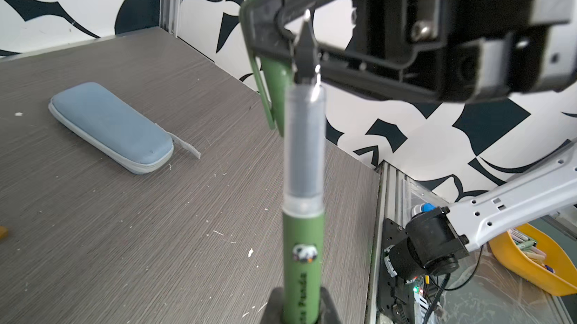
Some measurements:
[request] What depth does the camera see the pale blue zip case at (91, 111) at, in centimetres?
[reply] approximately 34.8 centimetres
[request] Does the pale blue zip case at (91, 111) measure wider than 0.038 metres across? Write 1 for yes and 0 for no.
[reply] 1
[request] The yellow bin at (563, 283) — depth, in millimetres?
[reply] approximately 591 millimetres
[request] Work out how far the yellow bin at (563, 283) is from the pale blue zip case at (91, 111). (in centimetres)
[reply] approximately 106.8 centimetres
